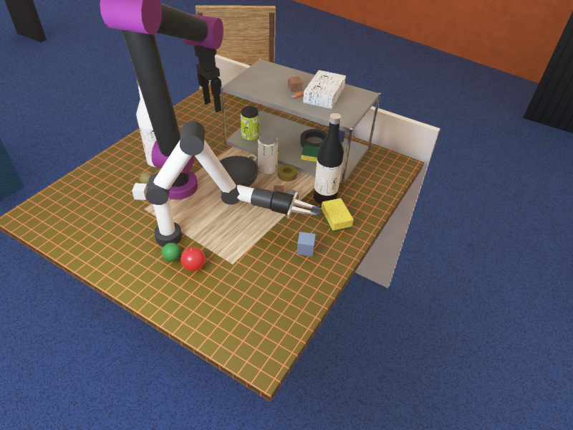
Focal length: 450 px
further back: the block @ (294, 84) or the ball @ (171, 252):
the block
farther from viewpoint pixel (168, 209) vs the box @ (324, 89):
the box @ (324, 89)
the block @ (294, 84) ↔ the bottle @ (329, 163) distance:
0.33 m
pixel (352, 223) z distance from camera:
1.35 m
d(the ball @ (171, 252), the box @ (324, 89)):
0.69 m
